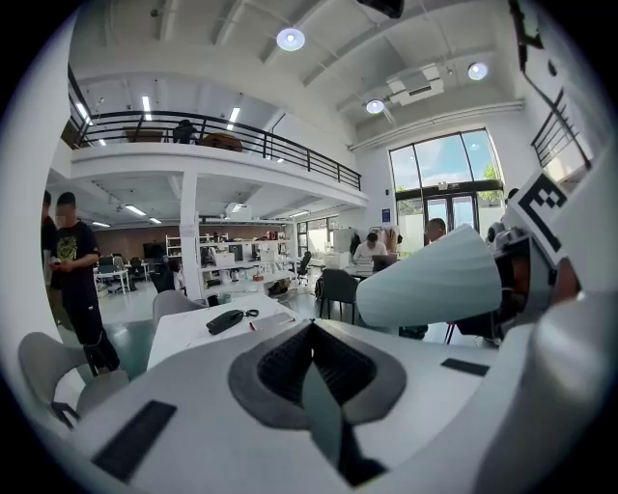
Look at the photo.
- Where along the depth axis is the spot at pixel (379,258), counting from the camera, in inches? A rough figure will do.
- 68 inches.
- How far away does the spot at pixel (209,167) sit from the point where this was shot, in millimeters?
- 2002 millimeters.
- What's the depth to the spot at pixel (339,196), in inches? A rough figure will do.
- 158 inches.
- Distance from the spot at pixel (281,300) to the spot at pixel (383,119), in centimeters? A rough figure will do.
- 662 centimeters.
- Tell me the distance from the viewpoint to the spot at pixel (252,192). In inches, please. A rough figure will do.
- 137 inches.
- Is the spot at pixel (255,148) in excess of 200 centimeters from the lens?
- Yes.
